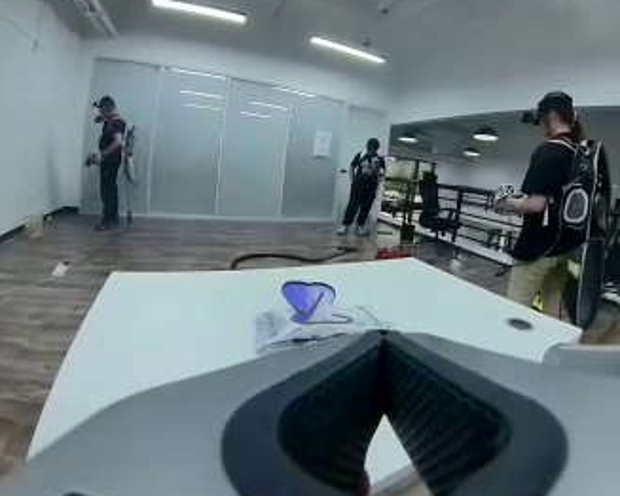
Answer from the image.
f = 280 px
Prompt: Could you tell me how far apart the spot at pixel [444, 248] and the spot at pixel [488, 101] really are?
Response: around 2.20 m

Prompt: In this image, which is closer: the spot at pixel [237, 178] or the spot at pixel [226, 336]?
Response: the spot at pixel [226, 336]

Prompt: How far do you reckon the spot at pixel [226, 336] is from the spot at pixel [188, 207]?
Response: around 4.50 m

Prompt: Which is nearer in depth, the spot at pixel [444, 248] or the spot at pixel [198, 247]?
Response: the spot at pixel [198, 247]

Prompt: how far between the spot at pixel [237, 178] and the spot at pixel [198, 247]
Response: around 1.77 m

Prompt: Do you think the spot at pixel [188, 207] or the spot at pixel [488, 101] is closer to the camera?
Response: the spot at pixel [488, 101]

